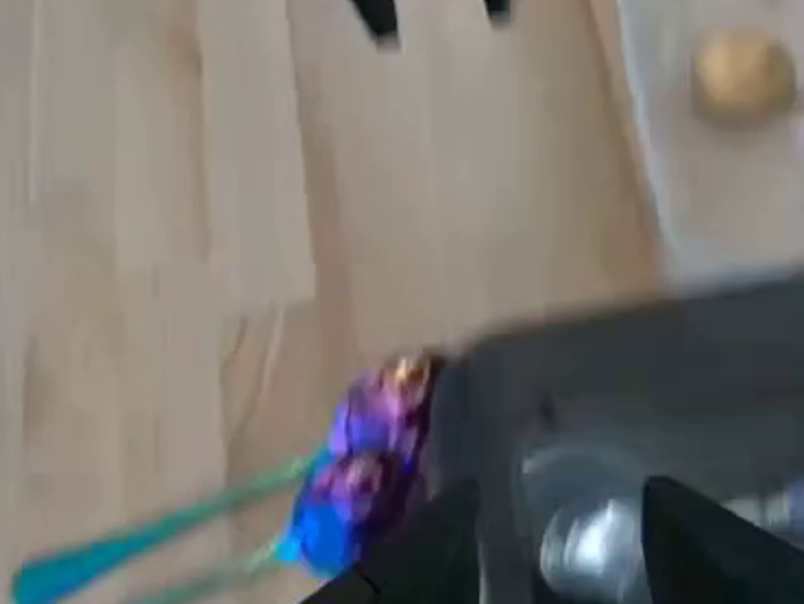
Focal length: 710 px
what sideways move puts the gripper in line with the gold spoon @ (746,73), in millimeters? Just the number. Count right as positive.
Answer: 86
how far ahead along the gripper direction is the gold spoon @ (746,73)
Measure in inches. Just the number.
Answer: 8.4
